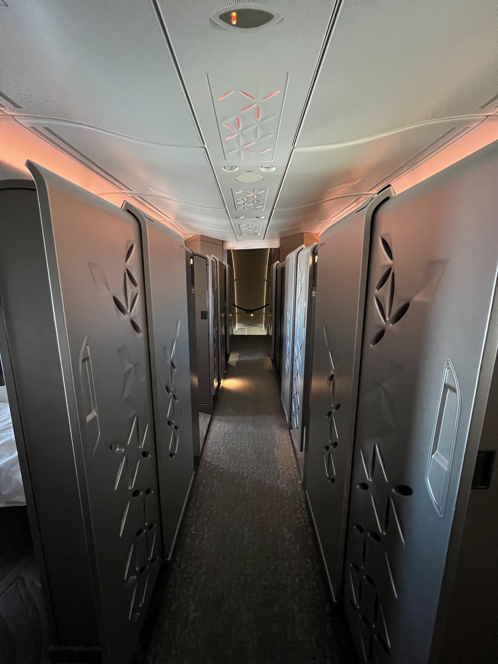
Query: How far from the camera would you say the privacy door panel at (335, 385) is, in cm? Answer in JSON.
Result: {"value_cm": 138.6}
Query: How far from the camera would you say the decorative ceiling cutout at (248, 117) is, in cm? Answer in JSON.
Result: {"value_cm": 130.9}
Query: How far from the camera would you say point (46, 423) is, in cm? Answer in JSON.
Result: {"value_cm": 104.0}
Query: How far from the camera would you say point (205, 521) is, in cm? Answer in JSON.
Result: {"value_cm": 187.6}
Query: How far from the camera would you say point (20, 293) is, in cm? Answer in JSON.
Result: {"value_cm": 97.5}
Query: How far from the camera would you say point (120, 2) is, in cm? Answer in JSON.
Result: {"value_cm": 83.7}
